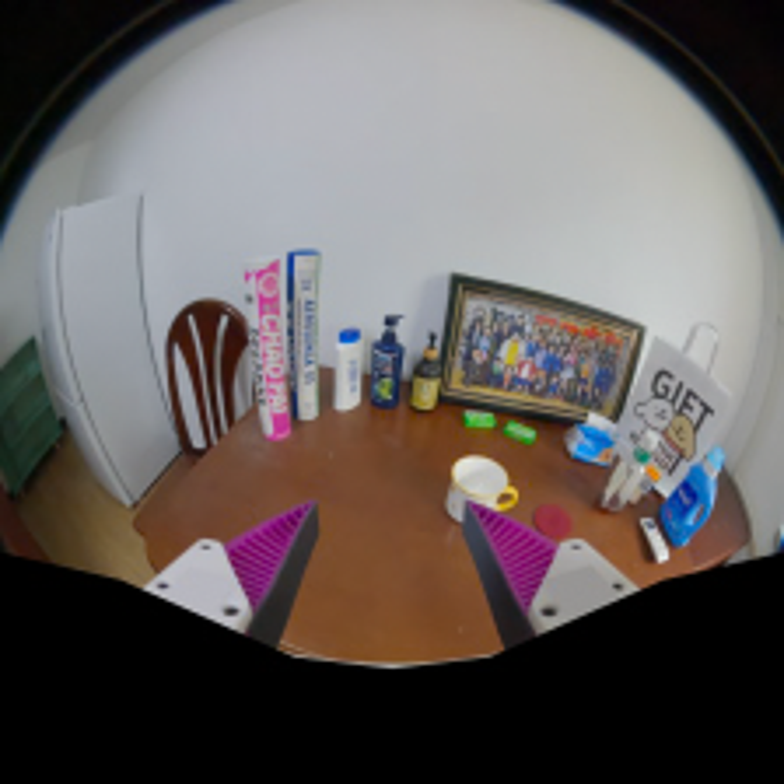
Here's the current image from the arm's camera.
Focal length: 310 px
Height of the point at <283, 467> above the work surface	0.0 cm
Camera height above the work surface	44.7 cm
